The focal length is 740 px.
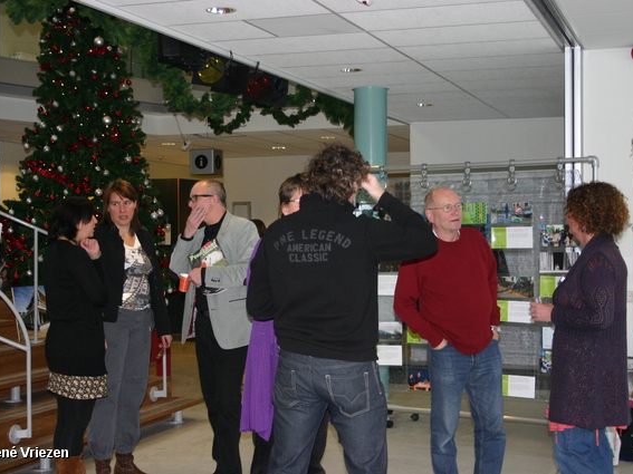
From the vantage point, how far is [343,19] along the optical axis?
440 cm

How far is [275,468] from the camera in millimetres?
2694

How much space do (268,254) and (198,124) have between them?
8.53 m

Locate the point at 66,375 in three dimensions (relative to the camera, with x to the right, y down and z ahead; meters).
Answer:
(-1.25, 0.69, 3.67)

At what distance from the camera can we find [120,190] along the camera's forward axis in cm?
424

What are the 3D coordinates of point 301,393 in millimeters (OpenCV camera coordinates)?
(-51, 554, 2608)

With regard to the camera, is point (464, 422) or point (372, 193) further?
point (464, 422)

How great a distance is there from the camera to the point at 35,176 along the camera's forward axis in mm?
5900

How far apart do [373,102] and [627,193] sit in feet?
7.70

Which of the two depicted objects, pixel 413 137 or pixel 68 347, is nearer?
pixel 68 347

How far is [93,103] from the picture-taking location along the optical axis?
20.0 feet

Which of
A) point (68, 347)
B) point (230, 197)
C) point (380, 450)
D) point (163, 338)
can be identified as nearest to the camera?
point (380, 450)

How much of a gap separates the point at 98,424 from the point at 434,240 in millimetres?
2397

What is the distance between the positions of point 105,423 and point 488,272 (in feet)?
7.32

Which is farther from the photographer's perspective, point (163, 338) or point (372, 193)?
point (163, 338)

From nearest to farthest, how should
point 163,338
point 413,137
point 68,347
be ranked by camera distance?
point 68,347, point 163,338, point 413,137

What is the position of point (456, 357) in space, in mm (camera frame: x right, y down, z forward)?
(681, 588, 3588)

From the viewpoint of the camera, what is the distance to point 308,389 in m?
2.60

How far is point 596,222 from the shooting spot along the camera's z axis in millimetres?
3177

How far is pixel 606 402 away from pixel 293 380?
1.40 meters

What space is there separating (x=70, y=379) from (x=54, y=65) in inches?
129

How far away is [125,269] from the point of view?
4178 mm

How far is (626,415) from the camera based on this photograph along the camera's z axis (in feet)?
10.4
